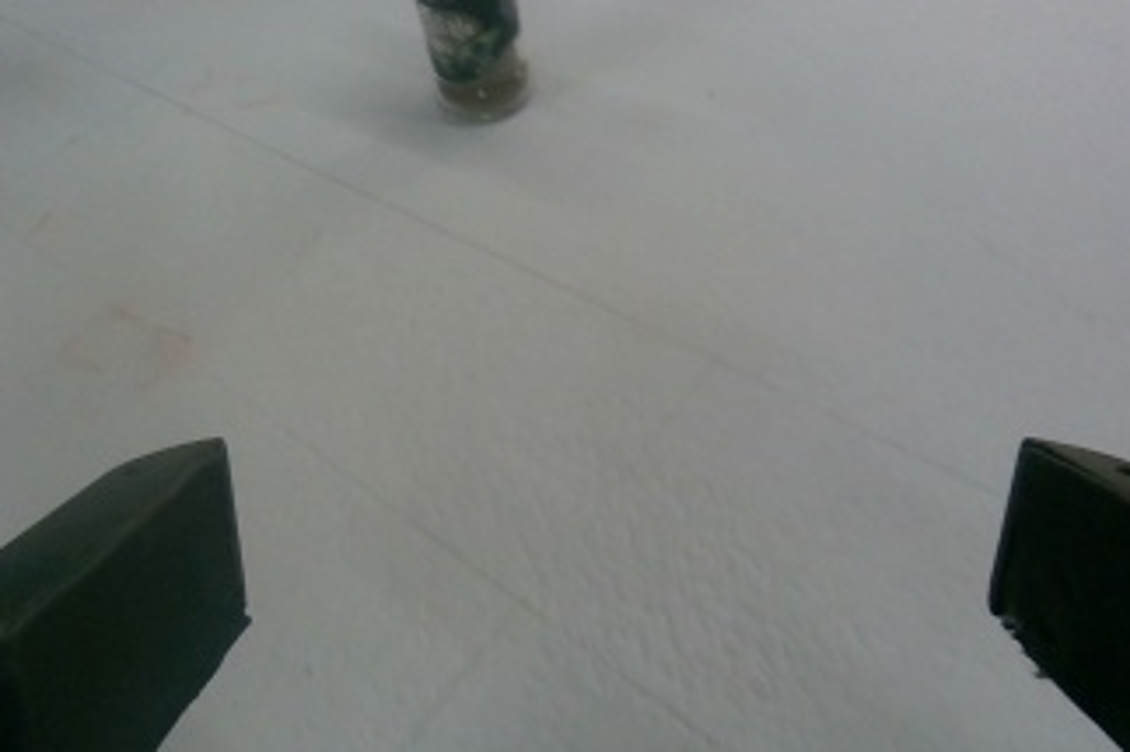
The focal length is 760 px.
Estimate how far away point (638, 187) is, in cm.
27.6
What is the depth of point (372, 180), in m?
0.296
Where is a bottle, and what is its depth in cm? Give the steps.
Location: (477, 78)
Edge pixels: (437, 64), (516, 48)
Span in pixels = √((516 − 437)² + (64 − 48)²) = 81 px
True span ≈ 3.1 cm
Distance from the camera = focal length × true span / span in pixels = 760 × 3.1 / 81 = 29.1 cm
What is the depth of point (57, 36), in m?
0.396
